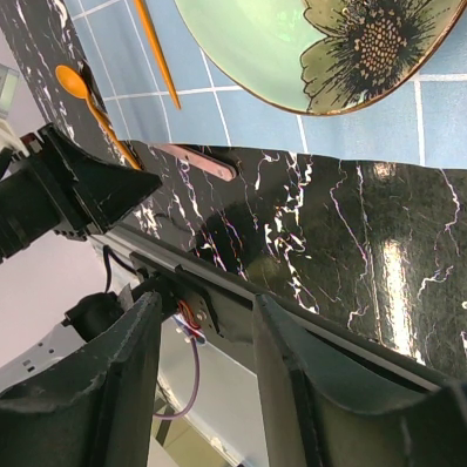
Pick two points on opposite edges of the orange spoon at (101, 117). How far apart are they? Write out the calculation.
Actual size ≈ 14.3 cm
Opposite edges: (58, 65), (135, 158)
Size in the image = √((135 - 58)² + (158 - 65)²) = 121 px
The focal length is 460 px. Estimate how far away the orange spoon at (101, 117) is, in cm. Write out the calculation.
Distance = focal length · actual size / size in the image = 460 · 14.3 / 121 = 54.4 cm
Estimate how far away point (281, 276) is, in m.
0.42
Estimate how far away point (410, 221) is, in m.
0.27
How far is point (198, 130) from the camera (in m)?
0.39
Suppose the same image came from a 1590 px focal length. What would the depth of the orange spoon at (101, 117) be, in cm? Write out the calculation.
Distance = focal length · actual size / size in the image = 1590 · 14.3 / 121 = 187.9 cm
